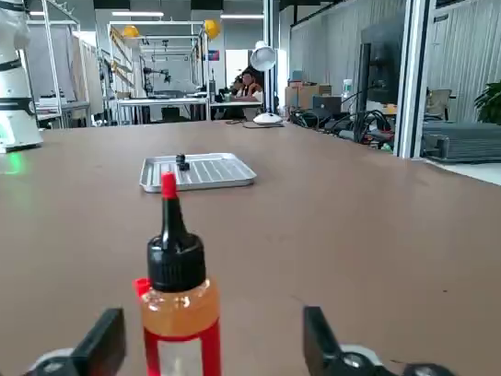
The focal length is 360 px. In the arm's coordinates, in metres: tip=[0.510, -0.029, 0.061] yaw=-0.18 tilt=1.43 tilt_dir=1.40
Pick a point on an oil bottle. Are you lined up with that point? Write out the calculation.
Oil bottle: at (179, 320)
Going straight down, the gripper lands at: (216, 312)
Gap right in the picture ≈ -0.012 m
Gap up in the picture ≈ -0.022 m
Picture right, in the arm's axes = (cos(yaw), sin(yaw)) = (cos(-0.18), sin(-0.18)) = (0.984, -0.179)
Picture up, in the arm's axes = (-sin(yaw), cos(yaw)) = (0.179, 0.984)
Move = gap right × picture right + gap up × picture up = -0.012 × (0.984, -0.179) + (-0.022) × (0.179, 0.984) = (-0.016, -0.019) m
Target = tip + move = (0.510, -0.029) + (-0.016, -0.019) = (0.494, -0.048) m
Distance to move = √((-0.016)² + (-0.019)²) = 0.025 m
Lined up (within 0.02 m)? 0.025 ≥ 0.02, so no
